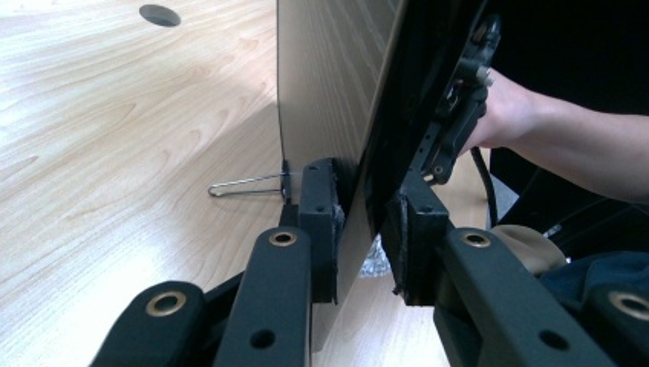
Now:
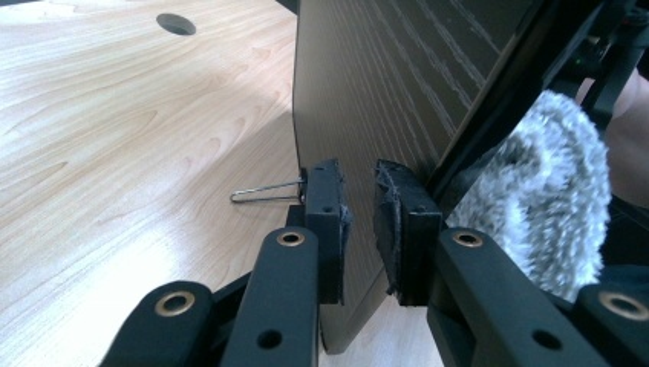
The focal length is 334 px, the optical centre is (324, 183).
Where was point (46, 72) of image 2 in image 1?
[20, 65]
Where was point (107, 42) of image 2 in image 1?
[86, 34]
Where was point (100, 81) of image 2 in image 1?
[77, 74]
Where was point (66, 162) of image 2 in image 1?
[37, 157]
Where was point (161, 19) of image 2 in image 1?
[144, 10]
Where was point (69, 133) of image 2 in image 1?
[42, 127]
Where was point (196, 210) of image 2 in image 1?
[172, 204]
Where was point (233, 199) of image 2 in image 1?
[212, 192]
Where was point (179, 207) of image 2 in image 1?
[155, 200]
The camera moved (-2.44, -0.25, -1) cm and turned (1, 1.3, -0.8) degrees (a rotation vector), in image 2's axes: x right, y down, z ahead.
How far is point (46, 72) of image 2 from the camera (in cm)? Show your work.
Same point in image 1: (20, 65)
Lens distortion: small
Corrected for the turn = (20, 65) rotated by (-1, -1.3, 0.8) degrees = (9, 65)
Disparity in x = 9 - 46 = -37 px
Pixels from centre = 9 - 324 = -315 px
Depth = (focal length * move right - pixels from centre * move ahead) / disparity = (334 * (-2.44) - (-315) * (-1)) / (-37) = (-814.96 - 315) / (-37) = -1129.96 / (-37) = 30.5 cm
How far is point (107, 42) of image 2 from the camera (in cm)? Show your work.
Same point in image 1: (86, 34)
Lens distortion: small
Corrected for the turn = (86, 34) rotated by (-1, -1.3, 0.8) degrees = (78, 35)
Disparity in x = 78 - 107 = -29 px
Pixels from centre = 78 - 324 = -246 px
Depth = (focal length * move right - pixels from centre * move ahead) / disparity = (334 * (-2.44) - (-246) * (-1)) / (-29) = (-814.96 - 246) / (-29) = -1060.96 / (-29) = 36.6 cm
